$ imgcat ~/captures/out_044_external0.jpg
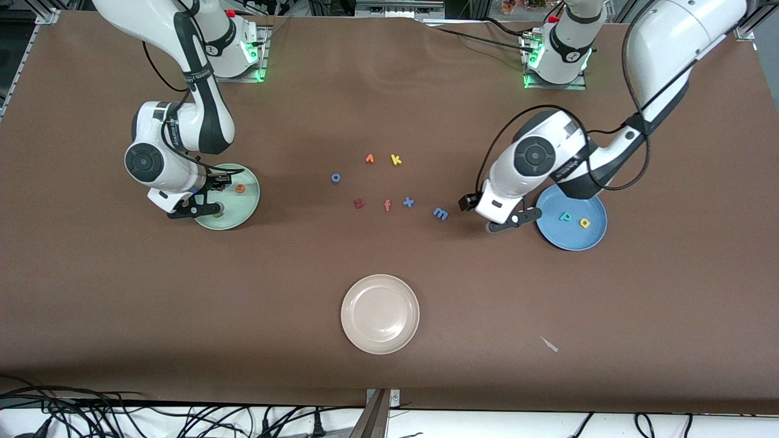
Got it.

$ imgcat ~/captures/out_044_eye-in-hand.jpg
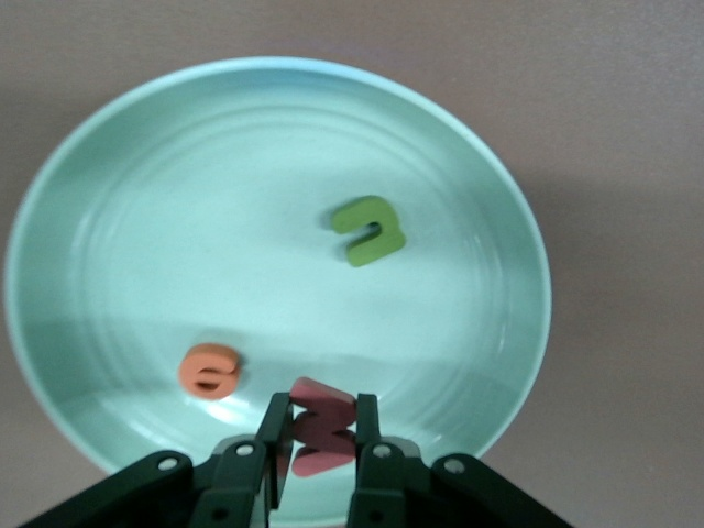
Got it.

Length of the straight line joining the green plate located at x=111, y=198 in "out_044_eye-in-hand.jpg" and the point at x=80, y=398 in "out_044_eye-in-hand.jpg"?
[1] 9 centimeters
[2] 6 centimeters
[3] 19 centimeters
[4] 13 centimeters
1
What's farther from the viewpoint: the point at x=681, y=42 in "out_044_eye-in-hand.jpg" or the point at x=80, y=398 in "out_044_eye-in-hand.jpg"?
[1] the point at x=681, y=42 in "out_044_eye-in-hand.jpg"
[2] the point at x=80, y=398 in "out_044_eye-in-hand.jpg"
2
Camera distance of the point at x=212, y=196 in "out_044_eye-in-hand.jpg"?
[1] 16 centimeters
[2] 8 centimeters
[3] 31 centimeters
1
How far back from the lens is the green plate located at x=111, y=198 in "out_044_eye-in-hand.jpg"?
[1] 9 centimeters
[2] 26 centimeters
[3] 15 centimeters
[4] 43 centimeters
3
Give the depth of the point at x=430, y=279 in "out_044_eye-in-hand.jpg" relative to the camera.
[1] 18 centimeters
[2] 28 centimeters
1
